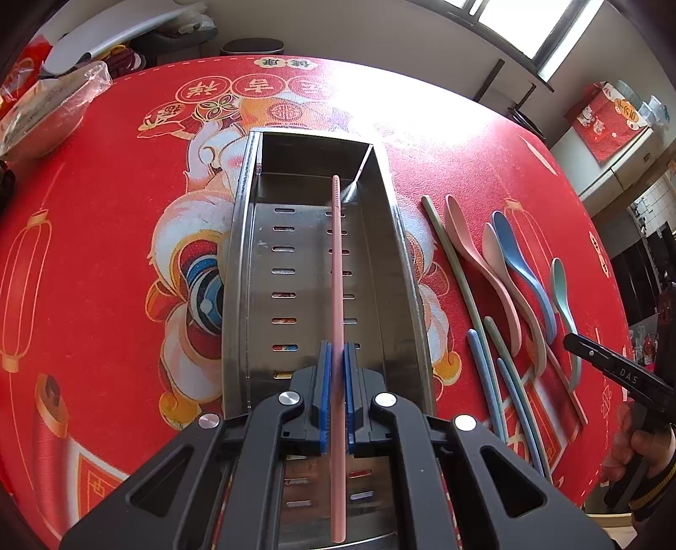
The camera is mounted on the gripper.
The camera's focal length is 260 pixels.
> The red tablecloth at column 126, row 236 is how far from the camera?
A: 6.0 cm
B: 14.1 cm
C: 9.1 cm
B
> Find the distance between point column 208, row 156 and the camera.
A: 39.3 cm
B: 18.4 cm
B
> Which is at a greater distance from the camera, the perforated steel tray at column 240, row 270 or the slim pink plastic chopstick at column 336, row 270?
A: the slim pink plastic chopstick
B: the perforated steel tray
A
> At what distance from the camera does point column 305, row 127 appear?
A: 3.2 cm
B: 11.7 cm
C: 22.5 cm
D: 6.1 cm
C
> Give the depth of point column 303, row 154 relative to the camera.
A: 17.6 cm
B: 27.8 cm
A
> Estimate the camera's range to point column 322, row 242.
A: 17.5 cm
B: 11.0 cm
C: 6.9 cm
A
